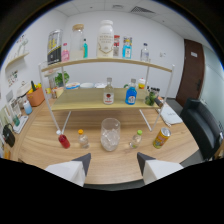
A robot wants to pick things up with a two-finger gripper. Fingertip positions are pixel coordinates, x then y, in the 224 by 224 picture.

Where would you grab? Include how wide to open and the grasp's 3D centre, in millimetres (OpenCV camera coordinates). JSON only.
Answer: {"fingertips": [[98, 129], [122, 130]], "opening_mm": 83, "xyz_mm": [-5, 61, 297]}

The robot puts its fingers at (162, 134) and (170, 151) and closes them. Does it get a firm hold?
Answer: No

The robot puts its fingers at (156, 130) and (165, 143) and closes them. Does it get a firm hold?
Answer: No

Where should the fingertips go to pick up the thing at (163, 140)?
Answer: [[159, 129], [167, 144]]

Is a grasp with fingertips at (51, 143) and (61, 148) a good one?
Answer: No

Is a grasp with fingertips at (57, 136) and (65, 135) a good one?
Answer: Yes

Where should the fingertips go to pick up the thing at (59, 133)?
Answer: [[55, 138], [66, 135]]

